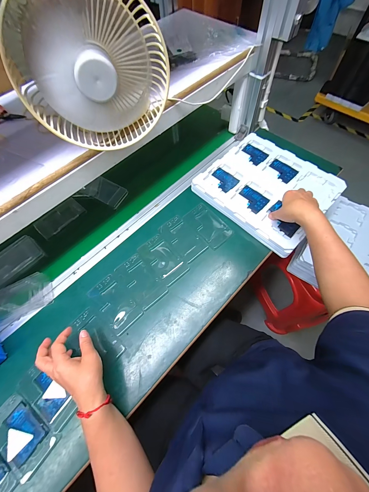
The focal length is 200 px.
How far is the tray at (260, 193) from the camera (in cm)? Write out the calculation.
Opposite edges: (211, 165), (305, 236)
Physical size ≈ 32.9 cm
Apparent size = √((305 - 211)² + (236 - 165)²) = 118 px
Depth = focal length × physical size / apparent size = 200 × 32.9 / 118 = 55.8 cm
